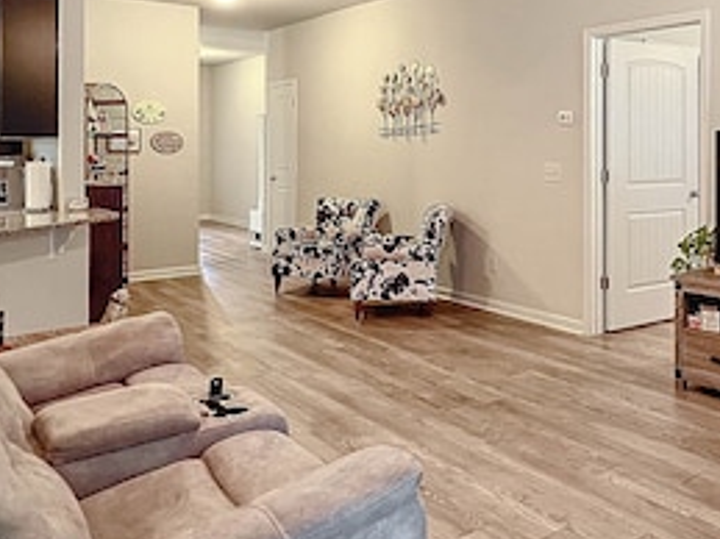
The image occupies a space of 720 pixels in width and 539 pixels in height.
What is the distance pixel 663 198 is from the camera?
5278 mm

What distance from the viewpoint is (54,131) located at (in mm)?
5422

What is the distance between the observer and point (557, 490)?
302cm

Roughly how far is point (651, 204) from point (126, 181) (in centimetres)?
457

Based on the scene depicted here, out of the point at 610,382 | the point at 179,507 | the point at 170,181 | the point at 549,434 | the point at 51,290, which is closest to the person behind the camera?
the point at 179,507

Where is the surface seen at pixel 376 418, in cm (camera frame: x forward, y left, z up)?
(396, -12, -68)

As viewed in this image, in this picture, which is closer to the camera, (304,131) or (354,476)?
(354,476)

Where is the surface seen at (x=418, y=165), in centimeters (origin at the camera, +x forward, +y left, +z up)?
(680, -53, 92)

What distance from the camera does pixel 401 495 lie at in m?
1.66

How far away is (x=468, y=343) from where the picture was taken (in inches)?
205

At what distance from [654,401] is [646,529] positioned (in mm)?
1309

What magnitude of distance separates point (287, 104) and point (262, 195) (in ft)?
4.81

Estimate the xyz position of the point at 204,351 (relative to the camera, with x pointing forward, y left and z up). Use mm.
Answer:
(5451, 894, -465)

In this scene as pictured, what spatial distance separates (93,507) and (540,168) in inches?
156

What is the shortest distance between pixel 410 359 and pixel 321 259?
2305 mm

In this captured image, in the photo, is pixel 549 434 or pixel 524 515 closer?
pixel 524 515

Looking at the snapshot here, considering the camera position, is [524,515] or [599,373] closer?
[524,515]

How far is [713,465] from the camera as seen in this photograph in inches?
120

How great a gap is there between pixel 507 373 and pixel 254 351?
1689mm

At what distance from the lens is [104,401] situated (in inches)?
94.2

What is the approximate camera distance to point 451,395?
13.8 ft

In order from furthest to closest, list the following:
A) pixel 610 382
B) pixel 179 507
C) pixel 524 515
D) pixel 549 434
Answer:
1. pixel 610 382
2. pixel 549 434
3. pixel 524 515
4. pixel 179 507

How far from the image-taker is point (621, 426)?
3562 millimetres
